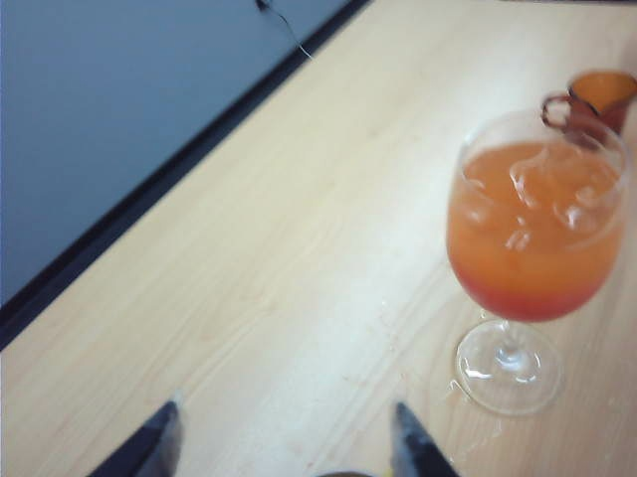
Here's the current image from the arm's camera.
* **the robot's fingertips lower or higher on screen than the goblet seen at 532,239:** Lower
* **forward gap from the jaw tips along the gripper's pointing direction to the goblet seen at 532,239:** 9.5 cm
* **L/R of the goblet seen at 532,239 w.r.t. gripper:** Right
